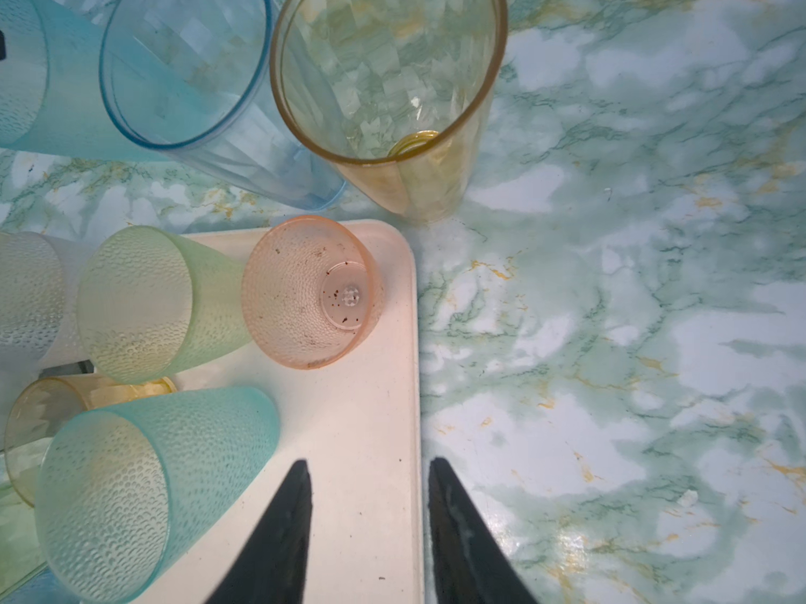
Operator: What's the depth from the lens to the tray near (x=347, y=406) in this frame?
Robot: about 254 mm
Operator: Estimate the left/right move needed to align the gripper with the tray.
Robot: left: 11 mm
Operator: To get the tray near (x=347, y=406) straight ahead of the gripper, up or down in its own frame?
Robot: down
